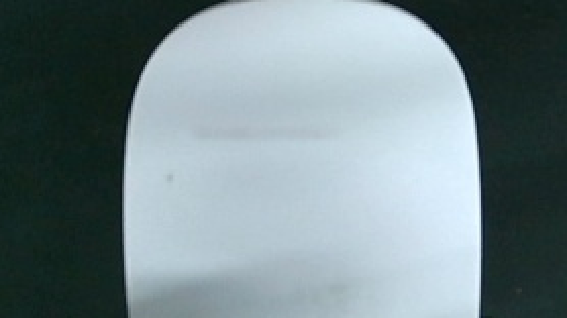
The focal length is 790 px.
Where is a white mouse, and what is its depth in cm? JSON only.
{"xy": [302, 176], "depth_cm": 13.1}
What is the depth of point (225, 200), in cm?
13.0
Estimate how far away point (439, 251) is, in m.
0.135
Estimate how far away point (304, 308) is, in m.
0.135
